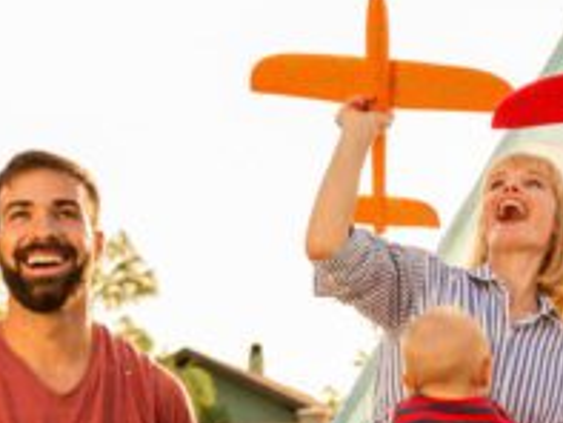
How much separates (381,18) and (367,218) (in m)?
0.53

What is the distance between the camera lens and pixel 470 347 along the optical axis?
3212 mm

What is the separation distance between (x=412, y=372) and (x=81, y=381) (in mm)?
657

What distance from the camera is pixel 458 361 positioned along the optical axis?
126 inches

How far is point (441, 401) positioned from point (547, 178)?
792 mm

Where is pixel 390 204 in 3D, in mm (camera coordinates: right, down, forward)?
(265, -17, 4056)

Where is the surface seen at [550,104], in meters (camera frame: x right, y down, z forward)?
(0.62, -0.25, 3.82)

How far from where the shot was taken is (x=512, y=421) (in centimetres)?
340

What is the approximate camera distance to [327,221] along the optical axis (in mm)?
3419

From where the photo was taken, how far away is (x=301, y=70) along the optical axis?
3842 millimetres

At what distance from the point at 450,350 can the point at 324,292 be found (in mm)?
448

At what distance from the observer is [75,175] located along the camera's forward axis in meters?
3.07

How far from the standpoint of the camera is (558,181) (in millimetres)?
3849

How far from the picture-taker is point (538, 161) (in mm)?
3789

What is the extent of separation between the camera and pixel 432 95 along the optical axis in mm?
3779

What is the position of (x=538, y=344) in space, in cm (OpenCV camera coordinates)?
(57, 29, 365)
